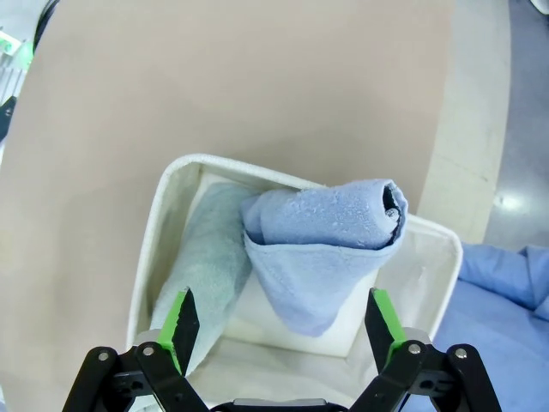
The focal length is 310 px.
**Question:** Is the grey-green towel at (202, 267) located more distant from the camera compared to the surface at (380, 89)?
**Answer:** no

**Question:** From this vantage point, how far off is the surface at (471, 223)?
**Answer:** 1.405 meters

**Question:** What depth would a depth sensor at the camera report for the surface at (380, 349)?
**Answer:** 0.108 meters

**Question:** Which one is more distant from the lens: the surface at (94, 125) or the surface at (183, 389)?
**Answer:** the surface at (94, 125)

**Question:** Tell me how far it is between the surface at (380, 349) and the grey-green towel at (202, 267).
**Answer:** 0.192 meters

